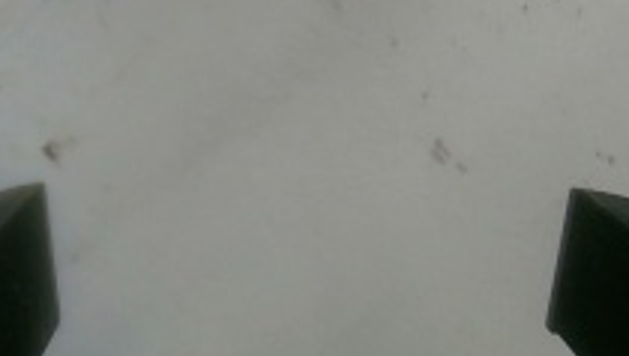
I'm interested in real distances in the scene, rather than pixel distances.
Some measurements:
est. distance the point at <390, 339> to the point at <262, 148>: 9 cm
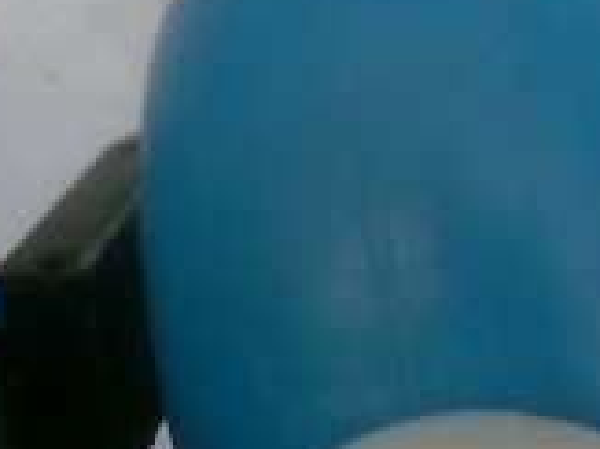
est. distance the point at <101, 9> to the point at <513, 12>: 17 cm
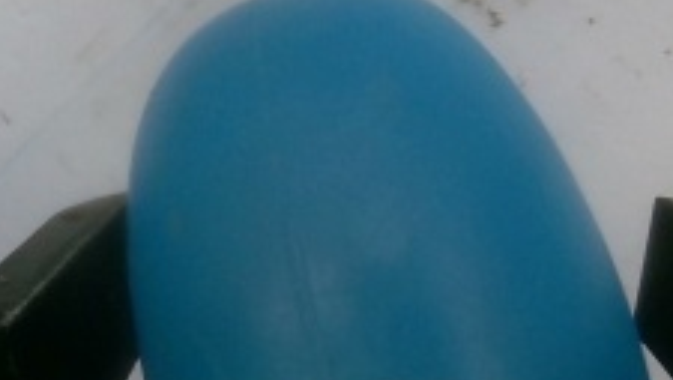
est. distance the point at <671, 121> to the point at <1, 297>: 20 cm
